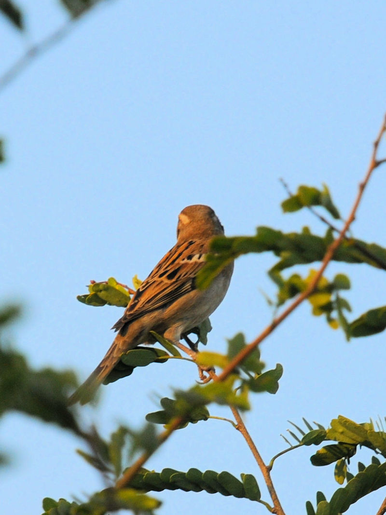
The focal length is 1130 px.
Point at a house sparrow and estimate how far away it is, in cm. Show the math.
Location: (167, 295)
Edge pixels: (84, 403), (220, 224)
Size in the image = √((220 - 84)² + (403 - 224)²) = 225 px
Actual size ≈ 13.5 cm
Distance = focal length × actual size / size in the image = 1130 × 13.5 / 225 = 67.8 cm
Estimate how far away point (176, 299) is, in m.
0.68
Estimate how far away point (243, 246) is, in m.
0.28
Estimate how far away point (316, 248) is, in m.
0.28
